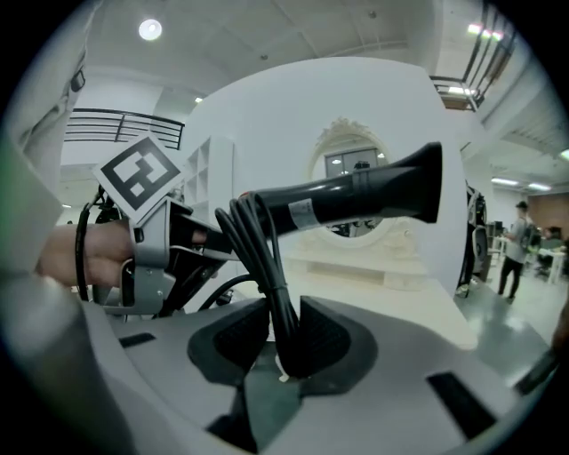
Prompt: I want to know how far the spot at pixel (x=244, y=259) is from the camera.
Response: ~0.106 meters

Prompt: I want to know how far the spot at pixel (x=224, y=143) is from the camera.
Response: ~1.155 meters

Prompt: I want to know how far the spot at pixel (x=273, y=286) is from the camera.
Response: ~0.101 meters

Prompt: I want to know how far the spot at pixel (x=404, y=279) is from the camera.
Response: ~0.418 meters

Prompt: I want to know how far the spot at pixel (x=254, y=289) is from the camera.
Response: ~0.581 meters

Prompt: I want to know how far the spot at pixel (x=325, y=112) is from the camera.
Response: ~0.653 meters

